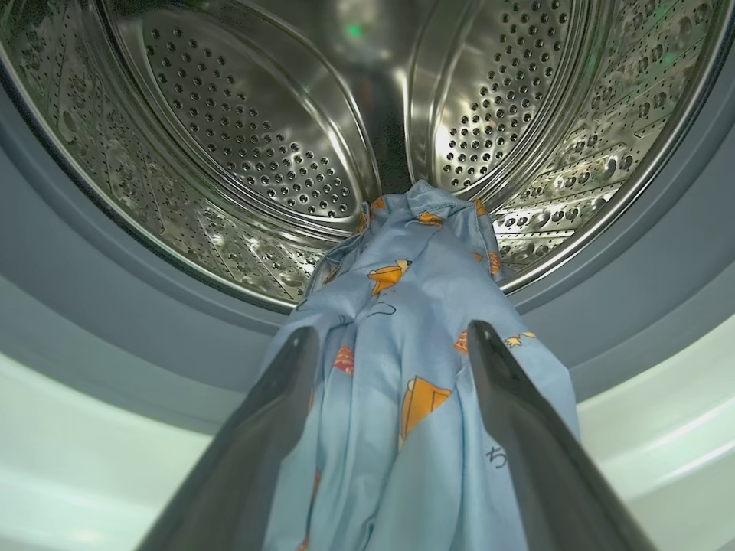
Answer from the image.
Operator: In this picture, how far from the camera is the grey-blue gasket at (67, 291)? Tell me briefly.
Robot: Roughly 5.6 inches from the viewpoint.
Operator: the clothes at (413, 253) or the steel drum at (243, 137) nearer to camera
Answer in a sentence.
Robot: The clothes are closer to the camera.
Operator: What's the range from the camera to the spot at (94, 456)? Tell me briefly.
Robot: Roughly 6.2 inches from the viewpoint.
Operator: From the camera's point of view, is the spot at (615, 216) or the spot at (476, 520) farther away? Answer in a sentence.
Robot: The spot at (615, 216) is deeper.
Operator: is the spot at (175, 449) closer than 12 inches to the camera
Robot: yes
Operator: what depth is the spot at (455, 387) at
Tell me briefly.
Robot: 6.0 inches.
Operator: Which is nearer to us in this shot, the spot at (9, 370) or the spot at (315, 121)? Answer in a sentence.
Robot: I'd say the spot at (9, 370).
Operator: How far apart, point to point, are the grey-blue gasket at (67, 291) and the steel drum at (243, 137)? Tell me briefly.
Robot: Approximately 14.8 inches.
